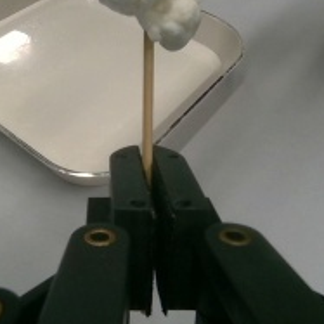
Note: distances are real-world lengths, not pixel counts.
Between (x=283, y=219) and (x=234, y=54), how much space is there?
10.2cm

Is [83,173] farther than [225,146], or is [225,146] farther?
[225,146]

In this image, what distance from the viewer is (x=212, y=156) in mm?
197

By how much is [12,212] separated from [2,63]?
9.9cm

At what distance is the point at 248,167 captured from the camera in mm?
197

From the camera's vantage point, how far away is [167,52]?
0.239 metres

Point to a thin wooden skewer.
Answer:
[150, 70]

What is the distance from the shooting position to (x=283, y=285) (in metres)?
0.061

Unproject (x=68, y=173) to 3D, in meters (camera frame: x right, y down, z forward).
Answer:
(-0.039, 0.005, 0.153)

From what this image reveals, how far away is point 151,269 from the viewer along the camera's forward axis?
0.260ft

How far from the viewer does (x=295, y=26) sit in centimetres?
28.5

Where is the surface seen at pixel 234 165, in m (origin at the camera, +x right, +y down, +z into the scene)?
(0.035, 0.002, 0.196)

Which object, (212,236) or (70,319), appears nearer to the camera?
(70,319)

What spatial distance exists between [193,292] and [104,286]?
26 millimetres

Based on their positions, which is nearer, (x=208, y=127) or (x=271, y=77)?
(x=208, y=127)

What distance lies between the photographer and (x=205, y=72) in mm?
235

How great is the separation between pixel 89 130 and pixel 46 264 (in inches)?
2.84

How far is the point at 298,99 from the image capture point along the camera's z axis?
23.6cm
